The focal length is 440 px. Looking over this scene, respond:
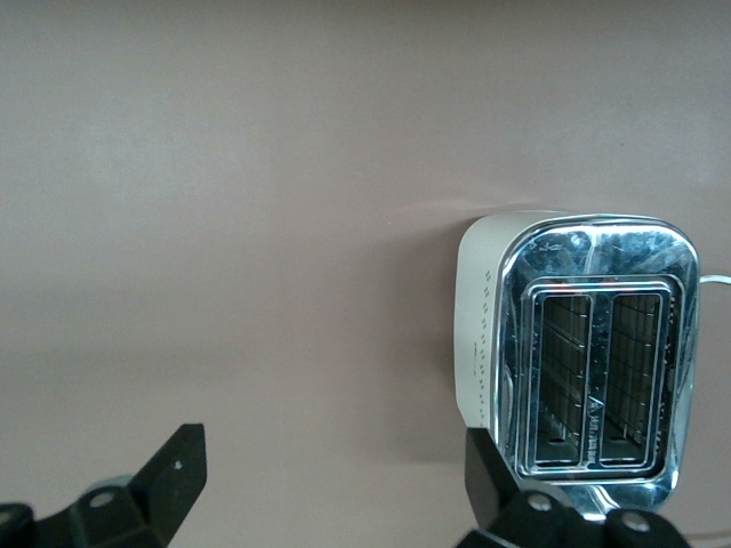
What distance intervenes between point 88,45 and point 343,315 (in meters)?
0.395

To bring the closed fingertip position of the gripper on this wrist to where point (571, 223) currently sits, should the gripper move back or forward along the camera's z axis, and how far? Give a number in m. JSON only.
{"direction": "forward", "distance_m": 0.153}

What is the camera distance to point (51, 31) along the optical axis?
458mm

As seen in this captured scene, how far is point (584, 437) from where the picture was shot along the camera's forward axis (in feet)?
1.156

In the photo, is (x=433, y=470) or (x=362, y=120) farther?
(x=433, y=470)

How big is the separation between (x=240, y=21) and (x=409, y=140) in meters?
0.215

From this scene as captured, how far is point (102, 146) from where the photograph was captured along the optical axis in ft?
1.563

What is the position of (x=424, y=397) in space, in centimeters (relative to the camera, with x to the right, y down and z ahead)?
(6.6, 14.5, 52.5)

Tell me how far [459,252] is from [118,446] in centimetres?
46.9

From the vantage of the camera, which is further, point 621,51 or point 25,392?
point 25,392

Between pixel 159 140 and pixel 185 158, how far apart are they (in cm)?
3.3

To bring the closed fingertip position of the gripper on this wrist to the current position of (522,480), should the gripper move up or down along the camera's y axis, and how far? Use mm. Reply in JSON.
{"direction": "down", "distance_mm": 101}

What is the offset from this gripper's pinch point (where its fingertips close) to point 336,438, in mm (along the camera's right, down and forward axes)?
(-28, 138, 370)

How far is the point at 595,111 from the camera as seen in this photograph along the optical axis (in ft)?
1.552

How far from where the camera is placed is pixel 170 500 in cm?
12.3

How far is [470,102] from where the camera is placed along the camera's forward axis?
471mm

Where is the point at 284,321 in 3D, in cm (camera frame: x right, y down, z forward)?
(-9.6, 5.2, 50.9)

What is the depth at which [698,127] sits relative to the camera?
47.6 centimetres

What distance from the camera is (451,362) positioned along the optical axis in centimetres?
51.9

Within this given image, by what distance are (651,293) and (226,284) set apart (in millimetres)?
411

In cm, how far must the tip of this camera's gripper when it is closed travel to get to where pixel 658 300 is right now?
28.4

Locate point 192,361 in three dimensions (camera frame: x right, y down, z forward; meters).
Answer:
(-0.206, 0.100, 0.516)

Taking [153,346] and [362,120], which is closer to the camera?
[362,120]

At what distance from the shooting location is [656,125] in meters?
0.476

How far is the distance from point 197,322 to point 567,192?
443 millimetres
